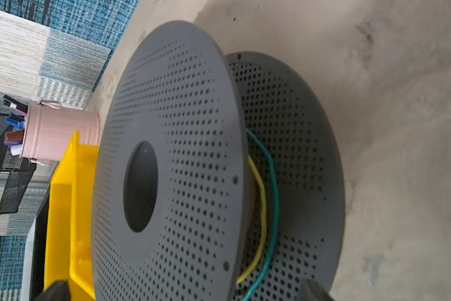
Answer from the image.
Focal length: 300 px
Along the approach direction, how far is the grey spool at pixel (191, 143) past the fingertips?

~67 millimetres

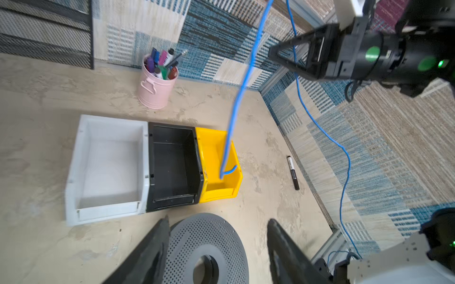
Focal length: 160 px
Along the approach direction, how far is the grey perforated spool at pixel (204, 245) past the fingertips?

~135 millimetres

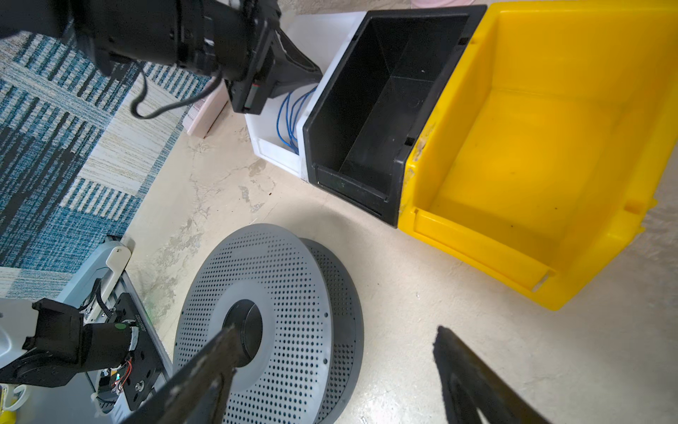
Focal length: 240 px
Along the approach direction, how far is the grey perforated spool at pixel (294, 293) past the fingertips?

~95 millimetres

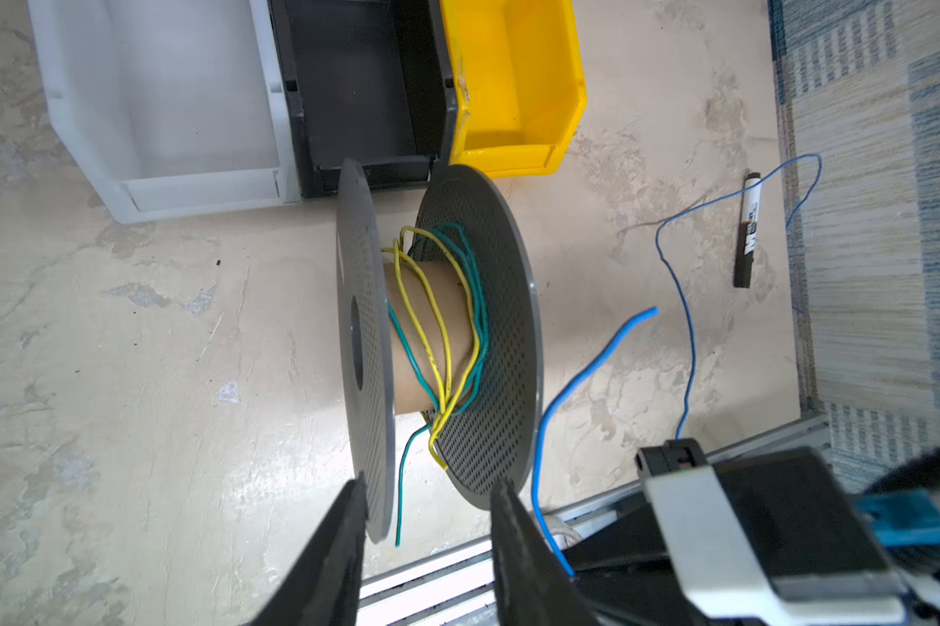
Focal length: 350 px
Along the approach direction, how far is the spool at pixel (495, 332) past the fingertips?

~105 millimetres

